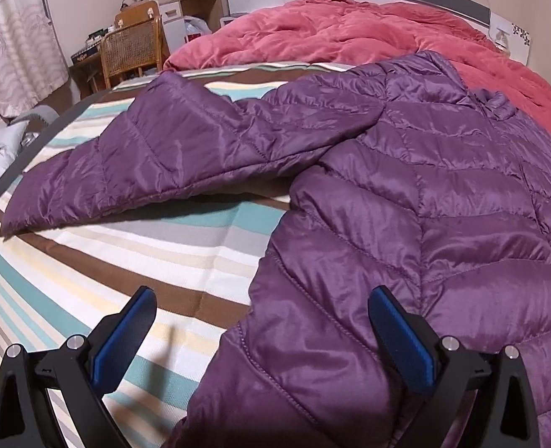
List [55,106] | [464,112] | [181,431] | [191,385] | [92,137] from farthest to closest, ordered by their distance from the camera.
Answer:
[55,106]
[92,137]
[464,112]
[191,385]
[181,431]

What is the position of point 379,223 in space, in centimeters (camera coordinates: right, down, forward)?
(5.7, 0.0, 13.2)

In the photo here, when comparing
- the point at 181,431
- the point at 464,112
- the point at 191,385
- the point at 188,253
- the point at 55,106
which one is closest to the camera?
the point at 181,431

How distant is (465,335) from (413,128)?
17.5cm

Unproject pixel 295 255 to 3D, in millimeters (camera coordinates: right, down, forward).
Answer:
(10, 16, 127)

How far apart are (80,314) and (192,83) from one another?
0.211m

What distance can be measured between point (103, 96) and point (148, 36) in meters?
0.817

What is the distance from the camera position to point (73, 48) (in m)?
1.018

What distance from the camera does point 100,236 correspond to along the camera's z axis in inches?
6.74

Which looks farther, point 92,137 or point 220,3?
point 220,3

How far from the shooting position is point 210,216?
17.3cm

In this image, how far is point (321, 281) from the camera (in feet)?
0.382

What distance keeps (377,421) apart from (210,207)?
16.3 cm

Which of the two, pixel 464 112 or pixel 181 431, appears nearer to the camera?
pixel 181 431

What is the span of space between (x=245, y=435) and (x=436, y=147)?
0.227 m

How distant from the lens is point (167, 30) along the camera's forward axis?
4.326 feet

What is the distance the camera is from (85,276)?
0.148m

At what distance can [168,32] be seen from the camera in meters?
1.342

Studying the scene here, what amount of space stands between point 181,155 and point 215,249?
0.072m

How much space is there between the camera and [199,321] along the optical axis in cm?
12.5

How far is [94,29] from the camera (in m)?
1.097

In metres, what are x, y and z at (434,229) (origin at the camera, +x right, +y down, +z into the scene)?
(0.090, 0.003, 0.127)

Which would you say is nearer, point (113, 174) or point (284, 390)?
point (284, 390)
